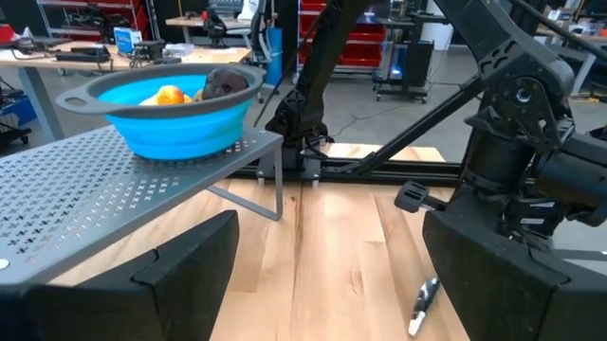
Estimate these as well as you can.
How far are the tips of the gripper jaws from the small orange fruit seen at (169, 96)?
12.4 in

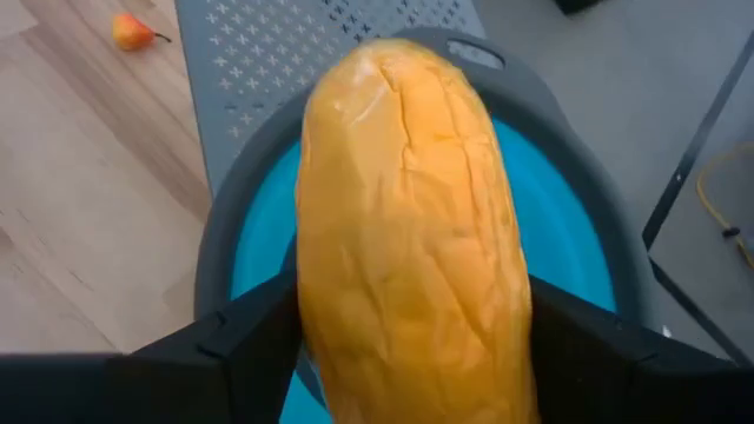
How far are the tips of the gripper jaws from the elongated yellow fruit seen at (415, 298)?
1.4 in

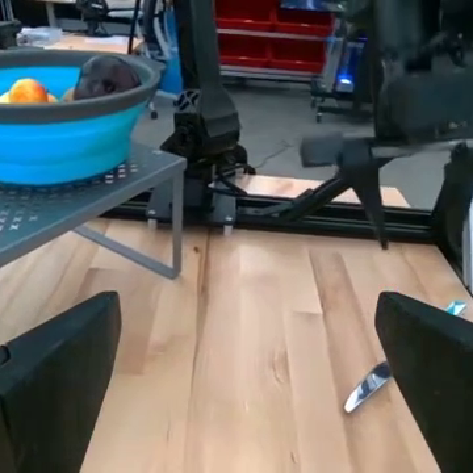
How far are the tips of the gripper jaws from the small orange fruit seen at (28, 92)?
12.5 in

